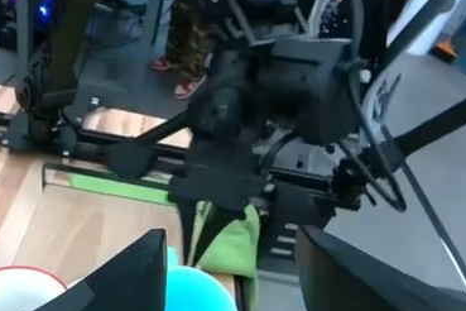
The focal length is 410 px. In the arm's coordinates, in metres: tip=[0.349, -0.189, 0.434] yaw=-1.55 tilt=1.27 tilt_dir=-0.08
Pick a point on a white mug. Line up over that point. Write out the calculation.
White mug: at (1, 296)
Where the gripper would land: below the picture
Error right in the picture: about -0.090 m
Error up in the picture: about 0.093 m
Picture right, in the arm's axes = (cos(yaw), sin(yaw)) = (cos(-1.55), sin(-1.55)) = (0.021, -1.000)
Picture up, in the arm's axes = (-sin(yaw), cos(yaw)) = (1.000, 0.021)
Move = error right * picture right + error up * picture up = -0.090 * (0.021, -1.000) + 0.093 * (1.000, 0.021) = (0.091, 0.092) m
Goal = tip + move = (0.349, -0.189) + (0.091, 0.092) = (0.440, -0.097) m
Length of the move = sqrt(0.091^2 + 0.092^2) = 0.129 m
Lined up before the move (within 0.02 m)? 0.129 >= 0.02, so no
